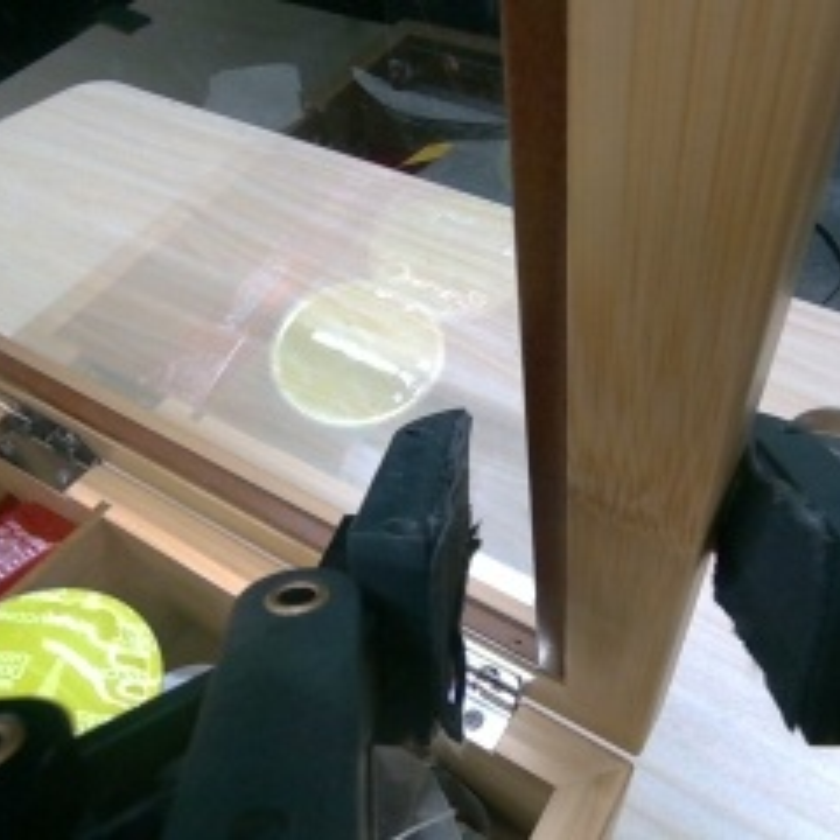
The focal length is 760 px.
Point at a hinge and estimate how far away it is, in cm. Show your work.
Position in the image: (36, 446)
Endpoints: (30, 474), (57, 425)
Apparent size = sqrt((57 - 30)^2 + (474 - 425)^2) = 56 px
Actual size ≈ 1.5 cm
Depth = focal length * actual size / apparent size = 760 * 1.5 / 56 = 20.4 cm
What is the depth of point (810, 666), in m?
0.073
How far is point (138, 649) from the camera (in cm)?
17.8
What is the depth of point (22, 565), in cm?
21.3
